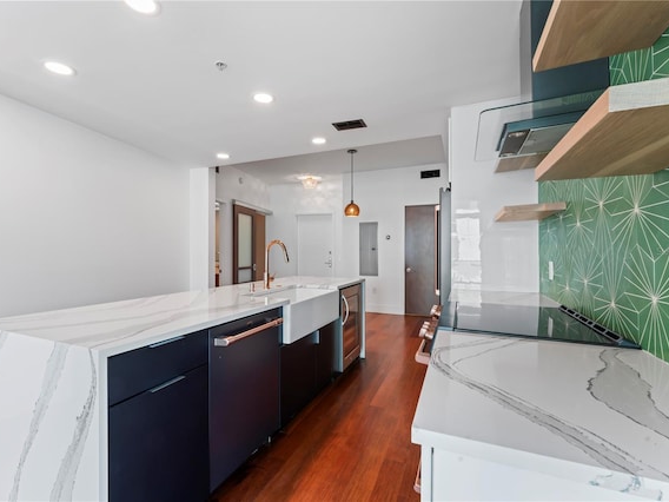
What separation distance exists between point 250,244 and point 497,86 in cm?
526

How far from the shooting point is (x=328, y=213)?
685cm

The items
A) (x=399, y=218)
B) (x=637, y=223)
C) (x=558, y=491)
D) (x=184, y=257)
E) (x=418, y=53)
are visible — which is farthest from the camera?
(x=399, y=218)

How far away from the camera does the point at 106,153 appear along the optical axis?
10.9 feet

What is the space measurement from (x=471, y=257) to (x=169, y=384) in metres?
2.33

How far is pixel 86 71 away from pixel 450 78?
2498 millimetres

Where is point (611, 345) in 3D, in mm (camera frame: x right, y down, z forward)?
(906, 311, 1093)

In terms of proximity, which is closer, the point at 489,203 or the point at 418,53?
the point at 418,53

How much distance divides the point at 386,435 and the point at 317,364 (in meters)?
0.72

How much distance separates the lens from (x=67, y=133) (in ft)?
9.66

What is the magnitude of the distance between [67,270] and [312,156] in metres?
3.53

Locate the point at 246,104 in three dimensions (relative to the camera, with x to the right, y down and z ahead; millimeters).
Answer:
(-732, -1213, 2631)

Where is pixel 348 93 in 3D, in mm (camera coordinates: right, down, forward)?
(98, -1208, 2477)

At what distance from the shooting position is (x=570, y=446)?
530 mm

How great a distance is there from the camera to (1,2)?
4.95 feet

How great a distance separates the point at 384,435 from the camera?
2163 millimetres

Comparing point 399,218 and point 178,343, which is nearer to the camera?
point 178,343

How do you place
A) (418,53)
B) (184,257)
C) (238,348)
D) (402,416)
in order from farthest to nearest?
(184,257) > (402,416) > (418,53) > (238,348)

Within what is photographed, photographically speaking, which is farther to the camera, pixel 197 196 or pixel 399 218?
pixel 399 218

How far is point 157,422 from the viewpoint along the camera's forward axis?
3.90 feet

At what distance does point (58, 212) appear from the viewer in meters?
2.87

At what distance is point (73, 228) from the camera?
299cm

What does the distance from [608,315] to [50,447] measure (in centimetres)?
212
